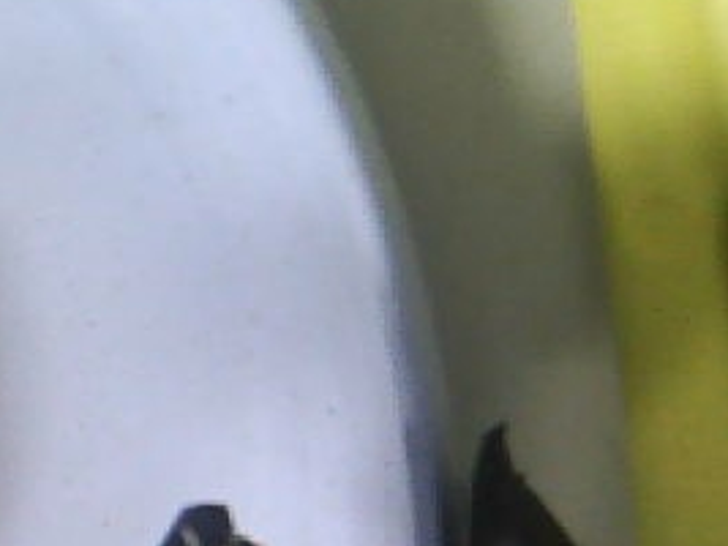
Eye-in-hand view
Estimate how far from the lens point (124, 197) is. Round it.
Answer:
16 centimeters
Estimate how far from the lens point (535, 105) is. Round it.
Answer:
14 centimeters
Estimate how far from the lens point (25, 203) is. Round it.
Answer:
17 centimeters
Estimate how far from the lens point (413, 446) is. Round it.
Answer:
13 centimeters
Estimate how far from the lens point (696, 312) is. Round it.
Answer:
13 centimeters
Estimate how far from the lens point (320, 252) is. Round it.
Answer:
15 centimeters
